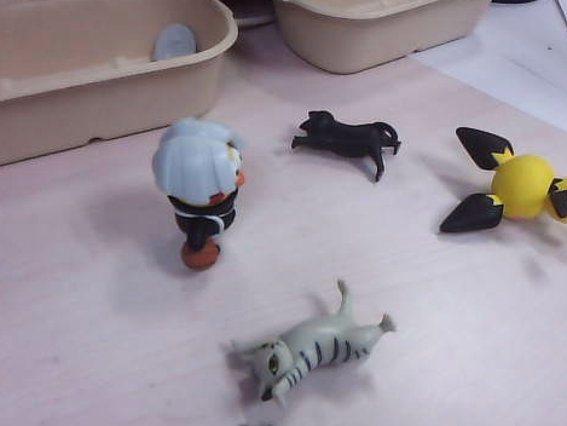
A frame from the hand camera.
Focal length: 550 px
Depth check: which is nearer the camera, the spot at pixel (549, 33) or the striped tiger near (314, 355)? The striped tiger near (314, 355)
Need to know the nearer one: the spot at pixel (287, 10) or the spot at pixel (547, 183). The spot at pixel (547, 183)
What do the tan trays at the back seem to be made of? They seem to be made of molded paper pulp or cardboard.
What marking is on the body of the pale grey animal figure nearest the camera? dark stripes
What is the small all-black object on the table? a toy cat
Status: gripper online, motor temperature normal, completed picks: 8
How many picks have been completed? The status shows 8 completed picks.
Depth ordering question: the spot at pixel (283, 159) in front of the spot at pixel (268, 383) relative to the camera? No
